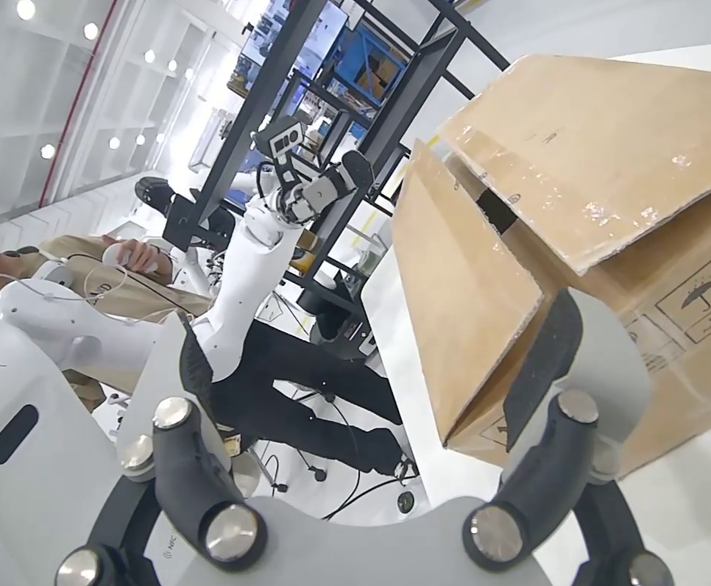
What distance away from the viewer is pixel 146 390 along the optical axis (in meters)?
0.093

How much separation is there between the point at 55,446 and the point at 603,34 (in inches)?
90.33

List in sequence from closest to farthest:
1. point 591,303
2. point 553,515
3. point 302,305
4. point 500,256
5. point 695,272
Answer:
point 553,515 → point 591,303 → point 695,272 → point 500,256 → point 302,305

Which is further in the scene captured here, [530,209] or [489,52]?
[489,52]

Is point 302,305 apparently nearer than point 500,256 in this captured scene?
No

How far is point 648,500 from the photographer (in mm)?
236

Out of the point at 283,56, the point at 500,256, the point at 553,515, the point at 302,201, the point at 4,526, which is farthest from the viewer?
the point at 283,56

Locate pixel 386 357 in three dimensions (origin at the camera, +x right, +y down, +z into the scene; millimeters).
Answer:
(51, 125, 629)

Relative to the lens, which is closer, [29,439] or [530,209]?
[530,209]

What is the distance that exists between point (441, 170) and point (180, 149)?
615.7cm

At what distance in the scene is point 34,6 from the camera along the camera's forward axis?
332.9 centimetres

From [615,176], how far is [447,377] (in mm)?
149

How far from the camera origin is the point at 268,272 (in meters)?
0.636

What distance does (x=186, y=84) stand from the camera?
5130mm

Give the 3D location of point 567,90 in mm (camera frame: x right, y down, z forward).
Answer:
(156, -148, 242)

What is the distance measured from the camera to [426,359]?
0.259 metres

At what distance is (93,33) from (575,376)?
237.61 inches

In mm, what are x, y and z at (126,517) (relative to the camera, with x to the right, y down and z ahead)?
(-46, 45, 74)

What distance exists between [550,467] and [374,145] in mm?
1130

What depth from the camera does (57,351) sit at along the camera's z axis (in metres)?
0.515

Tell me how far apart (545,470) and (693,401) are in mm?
216

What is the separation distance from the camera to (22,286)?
0.510 metres

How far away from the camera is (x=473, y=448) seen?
0.216 meters
